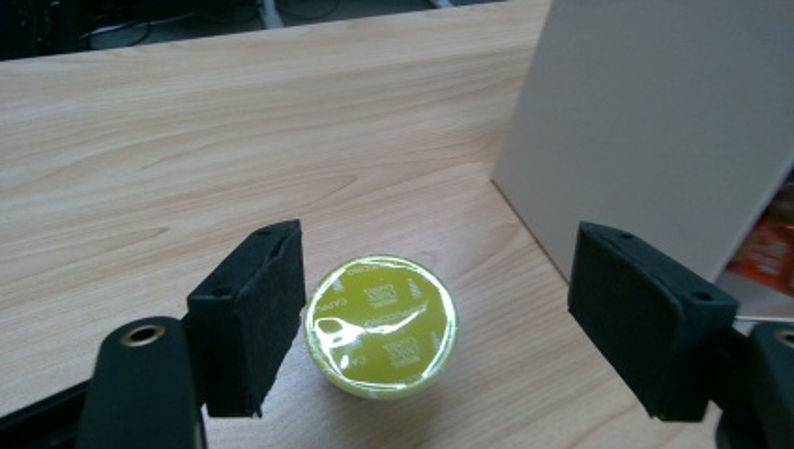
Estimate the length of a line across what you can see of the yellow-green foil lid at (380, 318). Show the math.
True size ≈ 5.0 cm
Edges: (380, 257), (380, 397)
Size in the image = 397 - 257 = 140 px
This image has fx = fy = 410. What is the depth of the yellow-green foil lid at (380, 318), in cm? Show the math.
Depth = focal length * true size / size in the image = 410 * 5.0 / 140 = 14.6 cm
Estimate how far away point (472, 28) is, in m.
0.349
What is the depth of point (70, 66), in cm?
26.9
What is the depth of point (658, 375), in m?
0.072
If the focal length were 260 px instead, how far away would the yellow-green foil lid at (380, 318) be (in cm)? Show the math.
Depth = focal length * true size / size in the image = 260 * 5.0 / 140 = 9.3 cm
